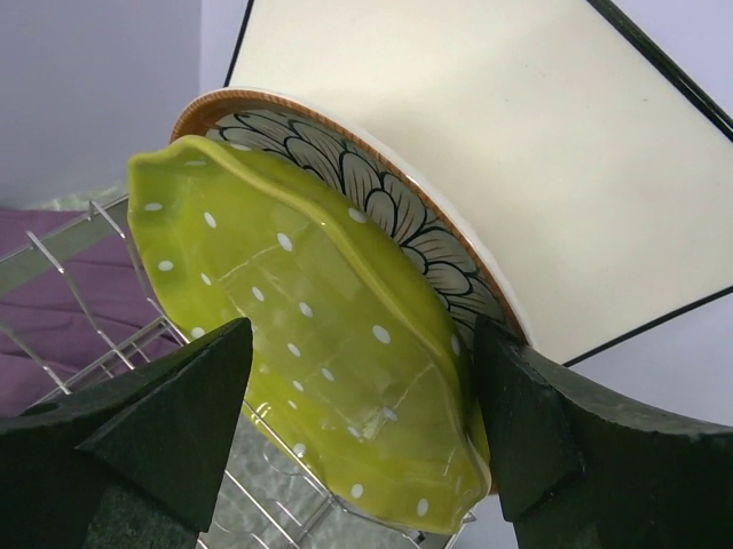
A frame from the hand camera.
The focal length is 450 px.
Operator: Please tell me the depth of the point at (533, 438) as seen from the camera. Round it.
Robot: 9 cm.
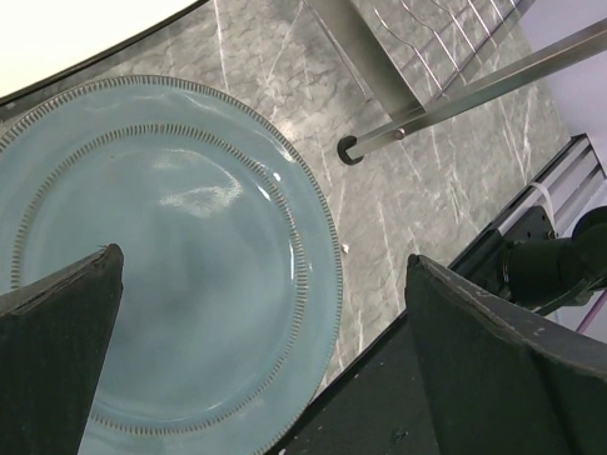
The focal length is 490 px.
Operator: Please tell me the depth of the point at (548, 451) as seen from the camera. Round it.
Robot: 7 cm.
